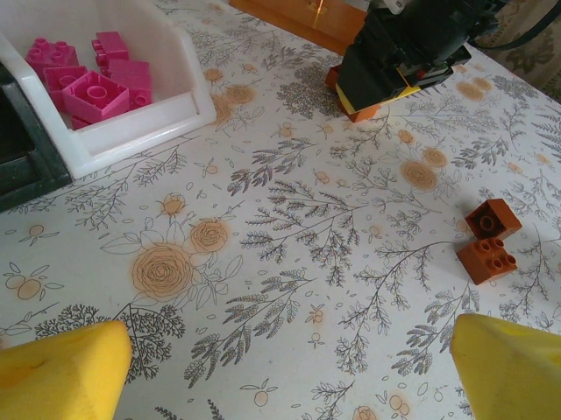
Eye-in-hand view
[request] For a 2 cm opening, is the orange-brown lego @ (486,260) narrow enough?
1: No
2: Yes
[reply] 1
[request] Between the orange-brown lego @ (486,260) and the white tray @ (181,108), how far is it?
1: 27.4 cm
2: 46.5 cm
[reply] 1
